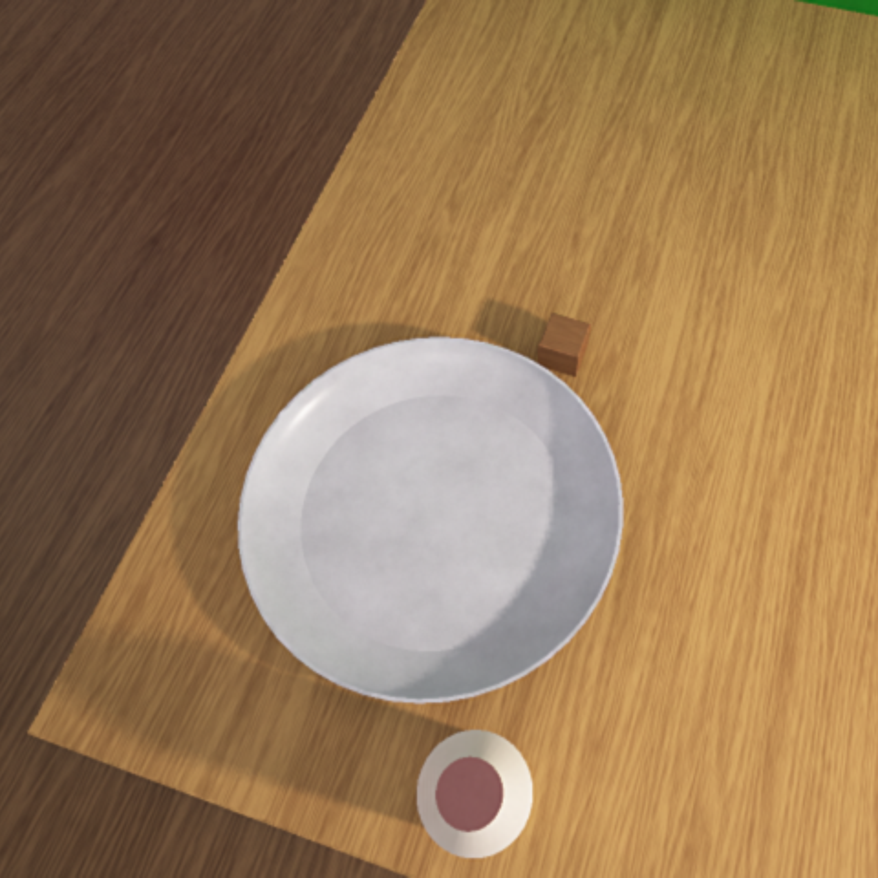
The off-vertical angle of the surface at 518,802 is 29°.
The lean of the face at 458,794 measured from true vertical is 90°.
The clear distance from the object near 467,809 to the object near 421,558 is 0.9 in.
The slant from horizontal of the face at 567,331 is 0°.
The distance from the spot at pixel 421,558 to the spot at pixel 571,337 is 7.7 in.
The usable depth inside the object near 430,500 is 1.1 in.
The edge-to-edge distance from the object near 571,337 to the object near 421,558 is 0.5 in.
